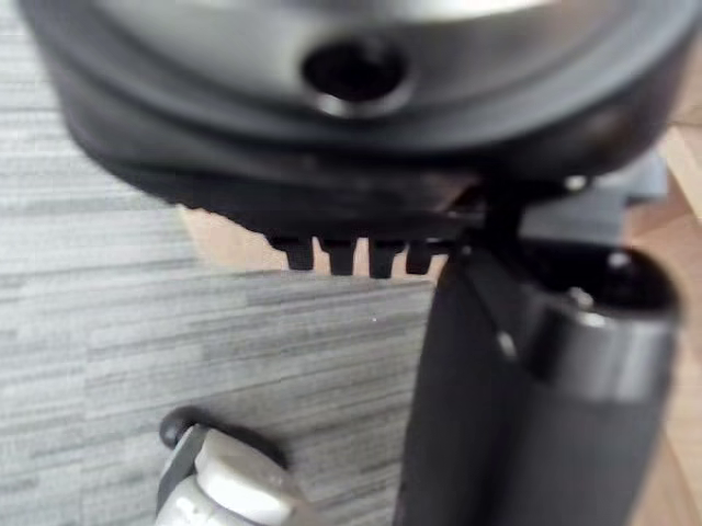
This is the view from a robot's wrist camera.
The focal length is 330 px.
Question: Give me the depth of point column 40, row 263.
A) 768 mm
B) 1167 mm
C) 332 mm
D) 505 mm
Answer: D) 505 mm

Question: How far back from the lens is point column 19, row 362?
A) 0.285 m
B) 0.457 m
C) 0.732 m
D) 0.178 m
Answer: B) 0.457 m

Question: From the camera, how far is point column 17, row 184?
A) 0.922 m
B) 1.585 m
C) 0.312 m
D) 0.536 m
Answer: D) 0.536 m

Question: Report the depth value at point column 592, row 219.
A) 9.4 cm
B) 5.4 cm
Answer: B) 5.4 cm

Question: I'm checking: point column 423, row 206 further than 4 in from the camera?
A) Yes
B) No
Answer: B) No

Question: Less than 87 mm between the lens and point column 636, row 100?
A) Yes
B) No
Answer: A) Yes

